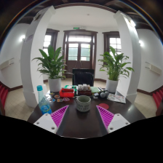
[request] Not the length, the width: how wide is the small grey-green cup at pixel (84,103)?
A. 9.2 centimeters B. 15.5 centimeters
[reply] A.
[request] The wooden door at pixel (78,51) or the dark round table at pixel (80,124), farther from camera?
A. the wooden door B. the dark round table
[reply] A.
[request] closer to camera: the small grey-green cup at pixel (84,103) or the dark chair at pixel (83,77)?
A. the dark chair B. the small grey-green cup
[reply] B.
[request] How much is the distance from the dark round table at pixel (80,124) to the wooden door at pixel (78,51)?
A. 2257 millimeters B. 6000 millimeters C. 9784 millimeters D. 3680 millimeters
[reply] D.
